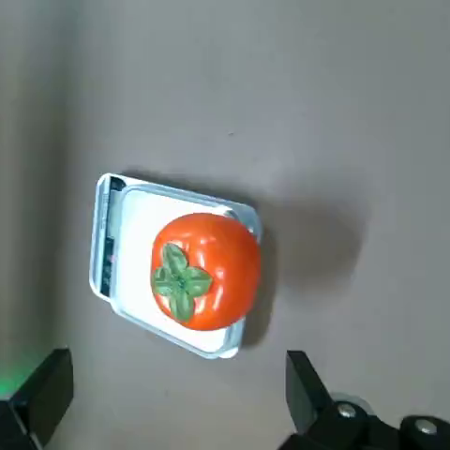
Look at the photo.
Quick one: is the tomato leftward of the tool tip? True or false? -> False.
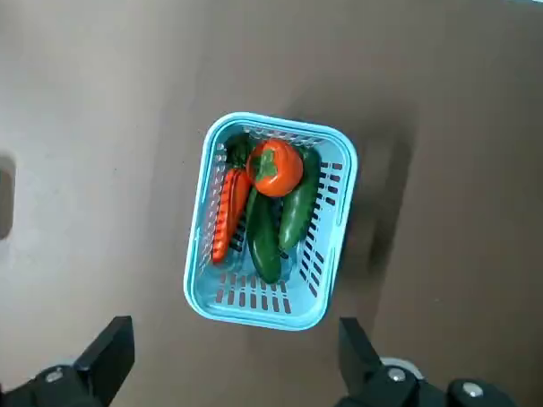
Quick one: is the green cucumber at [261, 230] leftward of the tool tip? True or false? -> False.
